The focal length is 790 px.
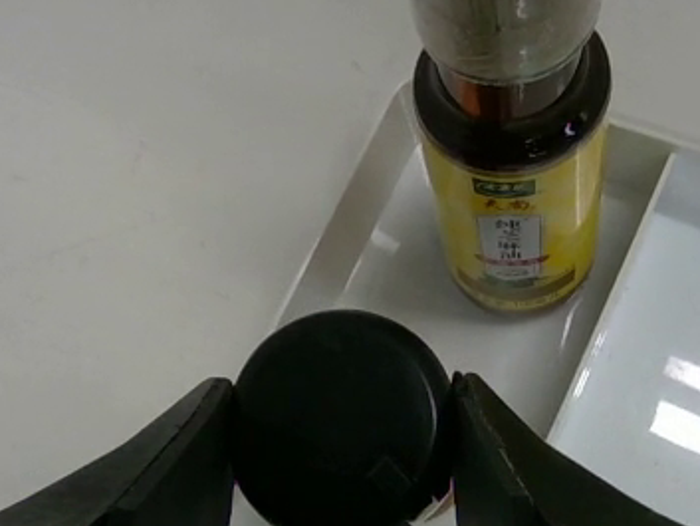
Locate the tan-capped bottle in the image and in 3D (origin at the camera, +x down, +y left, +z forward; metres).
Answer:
(508, 68), at (-0.029, -0.024, 0.118)

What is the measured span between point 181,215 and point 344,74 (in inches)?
2.99

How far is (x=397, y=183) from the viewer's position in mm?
260

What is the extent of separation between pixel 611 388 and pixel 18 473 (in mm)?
192

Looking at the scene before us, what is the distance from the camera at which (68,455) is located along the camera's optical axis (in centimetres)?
25.7

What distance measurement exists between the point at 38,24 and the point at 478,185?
237 mm

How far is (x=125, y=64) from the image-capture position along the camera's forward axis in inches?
11.91

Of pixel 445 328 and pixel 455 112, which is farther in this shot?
pixel 445 328

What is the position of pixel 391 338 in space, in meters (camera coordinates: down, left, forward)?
(0.013, -0.007, 0.135)

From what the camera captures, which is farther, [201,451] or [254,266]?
[254,266]

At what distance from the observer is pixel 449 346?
0.239 meters

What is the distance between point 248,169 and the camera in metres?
0.277

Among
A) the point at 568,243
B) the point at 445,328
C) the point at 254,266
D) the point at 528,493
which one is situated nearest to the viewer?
the point at 528,493

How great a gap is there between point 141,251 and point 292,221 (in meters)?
0.055

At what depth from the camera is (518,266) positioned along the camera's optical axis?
0.621 ft

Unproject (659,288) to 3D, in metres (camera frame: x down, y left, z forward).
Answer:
(0.008, -0.092, 0.229)

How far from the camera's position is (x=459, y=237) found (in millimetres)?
185

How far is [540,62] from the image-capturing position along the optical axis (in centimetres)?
11.8
